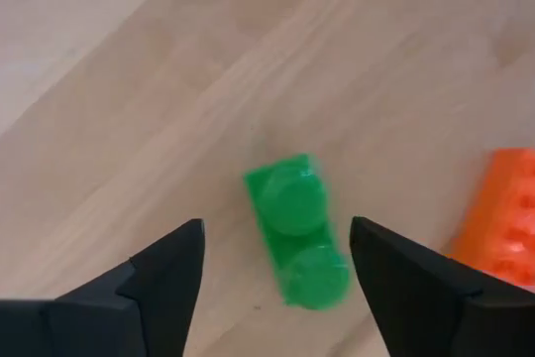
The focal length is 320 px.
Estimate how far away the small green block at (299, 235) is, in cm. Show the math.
True size ≈ 2.7 cm
Opposite edges: (268, 246), (330, 226)
Apparent size = √((330 - 268)² + (246 - 226)²) = 65 px
Depth = focal length · true size / apparent size = 320 · 2.7 / 65 = 13.3 cm
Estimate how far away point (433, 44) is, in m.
0.160
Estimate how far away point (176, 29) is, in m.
0.148
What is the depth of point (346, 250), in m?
0.162
